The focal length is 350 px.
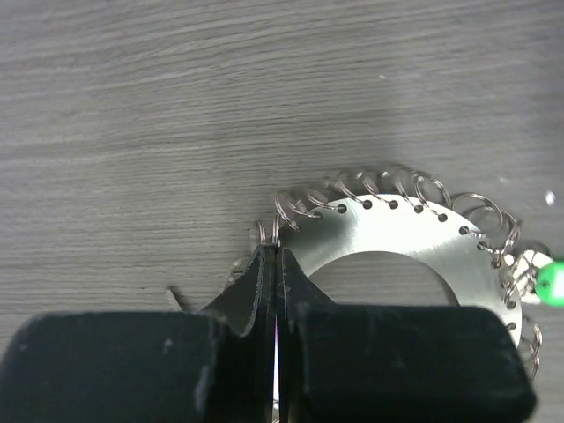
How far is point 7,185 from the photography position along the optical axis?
0.200 meters

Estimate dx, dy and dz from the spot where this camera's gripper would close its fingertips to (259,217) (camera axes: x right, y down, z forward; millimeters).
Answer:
(-9, -16, 31)

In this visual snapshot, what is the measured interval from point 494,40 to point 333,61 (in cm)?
7.1

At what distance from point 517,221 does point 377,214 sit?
6.5cm

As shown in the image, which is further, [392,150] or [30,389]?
[392,150]

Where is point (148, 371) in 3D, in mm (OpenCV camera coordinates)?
(-12, 14, 31)

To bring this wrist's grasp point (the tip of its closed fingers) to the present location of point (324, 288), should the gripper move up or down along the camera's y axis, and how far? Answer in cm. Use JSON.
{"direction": "down", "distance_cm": 2.1}

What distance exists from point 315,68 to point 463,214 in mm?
99

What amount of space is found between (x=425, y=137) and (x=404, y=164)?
1.5cm

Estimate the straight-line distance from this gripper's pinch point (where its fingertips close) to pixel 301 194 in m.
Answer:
0.040

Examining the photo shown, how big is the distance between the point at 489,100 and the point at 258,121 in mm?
108

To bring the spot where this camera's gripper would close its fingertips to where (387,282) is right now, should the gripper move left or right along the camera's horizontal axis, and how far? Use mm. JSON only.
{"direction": "right", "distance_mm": 56}

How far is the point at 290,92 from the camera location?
0.168 metres

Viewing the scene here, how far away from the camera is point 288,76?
0.167 metres

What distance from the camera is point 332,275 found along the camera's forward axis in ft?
0.588

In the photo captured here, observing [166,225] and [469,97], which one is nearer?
[469,97]

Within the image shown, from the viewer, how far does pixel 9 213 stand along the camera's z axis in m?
0.203

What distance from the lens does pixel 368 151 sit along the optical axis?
167mm

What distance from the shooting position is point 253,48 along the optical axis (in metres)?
0.168

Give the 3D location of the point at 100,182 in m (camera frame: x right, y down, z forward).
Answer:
(-0.101, -0.017, 0.191)

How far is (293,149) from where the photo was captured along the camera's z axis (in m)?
0.172

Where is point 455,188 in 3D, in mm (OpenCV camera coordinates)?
(82, -12, 164)

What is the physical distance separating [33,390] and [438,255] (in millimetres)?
169

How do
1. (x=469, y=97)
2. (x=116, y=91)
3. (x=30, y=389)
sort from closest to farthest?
(x=30, y=389)
(x=469, y=97)
(x=116, y=91)

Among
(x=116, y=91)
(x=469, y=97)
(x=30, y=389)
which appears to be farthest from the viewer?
(x=116, y=91)

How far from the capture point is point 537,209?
0.160 metres

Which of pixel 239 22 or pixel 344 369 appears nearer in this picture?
pixel 344 369
